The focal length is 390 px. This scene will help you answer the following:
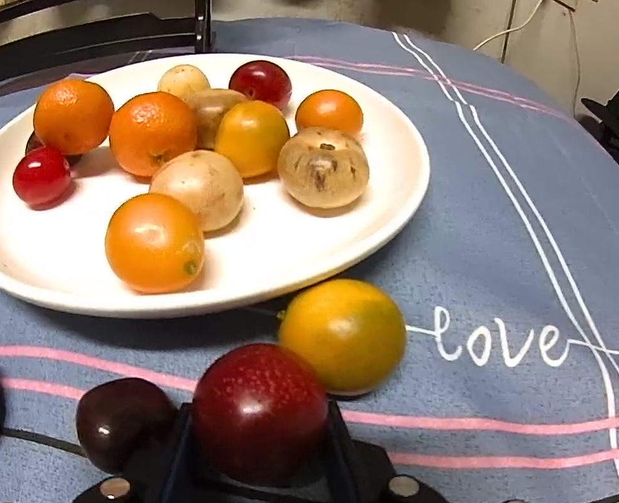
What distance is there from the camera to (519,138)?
0.280 m

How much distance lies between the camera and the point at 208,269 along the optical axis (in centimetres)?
15.3

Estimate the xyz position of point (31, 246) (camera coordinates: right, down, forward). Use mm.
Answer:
(-130, -7, 150)

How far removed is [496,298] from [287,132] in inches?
5.04

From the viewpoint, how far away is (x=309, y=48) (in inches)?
14.56

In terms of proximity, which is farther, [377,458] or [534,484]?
[534,484]

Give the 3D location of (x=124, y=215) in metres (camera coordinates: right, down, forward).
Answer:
(-0.063, -0.014, 0.125)

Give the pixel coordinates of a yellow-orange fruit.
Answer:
(343, 334)

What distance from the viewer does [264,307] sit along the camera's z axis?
14.7 centimetres

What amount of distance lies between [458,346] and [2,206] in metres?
0.233

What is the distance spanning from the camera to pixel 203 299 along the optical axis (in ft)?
0.350

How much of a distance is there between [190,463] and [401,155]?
0.578ft

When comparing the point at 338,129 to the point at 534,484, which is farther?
the point at 338,129

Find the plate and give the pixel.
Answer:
[26,275]

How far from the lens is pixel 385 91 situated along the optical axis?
0.990ft

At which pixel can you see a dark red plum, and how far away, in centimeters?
[260, 412], 9.0 centimeters

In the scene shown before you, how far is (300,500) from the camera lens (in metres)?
0.099

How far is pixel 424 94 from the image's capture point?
1.006ft

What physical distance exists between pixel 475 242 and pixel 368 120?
0.102m

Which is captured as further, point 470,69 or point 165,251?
point 470,69
